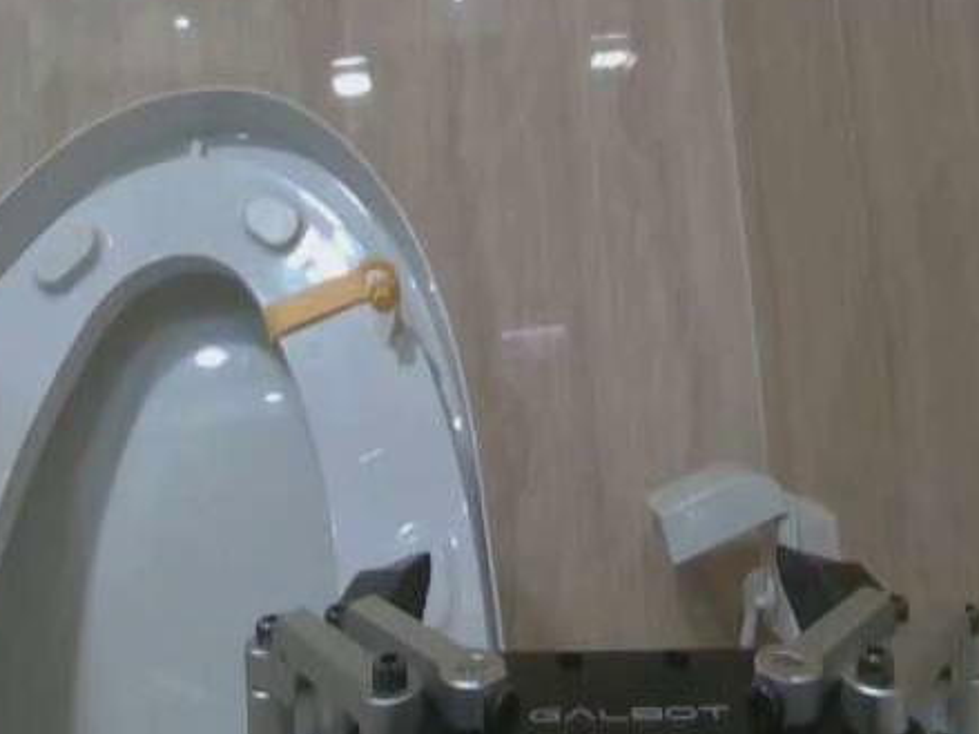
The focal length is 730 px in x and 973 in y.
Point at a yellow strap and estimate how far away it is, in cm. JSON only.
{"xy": [373, 284], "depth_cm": 45.0}
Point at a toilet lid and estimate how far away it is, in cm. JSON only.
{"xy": [228, 186], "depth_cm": 48.7}
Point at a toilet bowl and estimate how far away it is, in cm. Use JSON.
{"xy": [168, 407], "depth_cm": 47.6}
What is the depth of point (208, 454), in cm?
47.1
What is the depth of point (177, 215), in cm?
47.5
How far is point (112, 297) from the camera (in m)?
0.46
